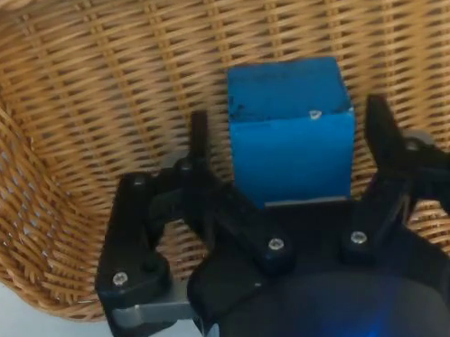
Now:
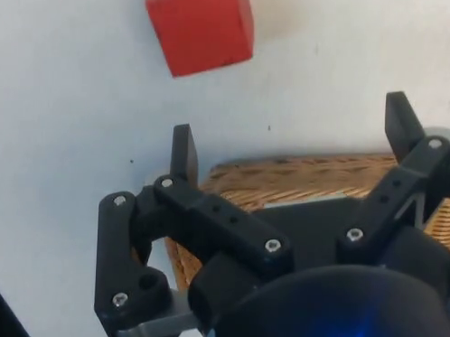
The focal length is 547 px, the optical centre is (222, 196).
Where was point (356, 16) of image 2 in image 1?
out of view
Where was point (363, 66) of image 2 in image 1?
out of view
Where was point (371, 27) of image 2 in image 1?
out of view
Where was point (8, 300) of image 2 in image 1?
out of view
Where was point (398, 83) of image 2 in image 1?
out of view
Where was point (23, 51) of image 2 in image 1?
out of view
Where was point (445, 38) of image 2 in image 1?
out of view
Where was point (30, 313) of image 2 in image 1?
out of view
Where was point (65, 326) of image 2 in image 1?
out of view
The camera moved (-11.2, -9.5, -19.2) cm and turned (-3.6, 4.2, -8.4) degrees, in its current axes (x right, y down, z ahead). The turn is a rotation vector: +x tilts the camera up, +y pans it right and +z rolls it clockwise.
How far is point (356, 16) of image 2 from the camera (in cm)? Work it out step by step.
In image 1: out of view, so can't triangulate
Depth by eye ≈ 34.7 cm
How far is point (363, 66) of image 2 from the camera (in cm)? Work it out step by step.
In image 1: out of view, so can't triangulate
Depth by eye ≈ 37.0 cm
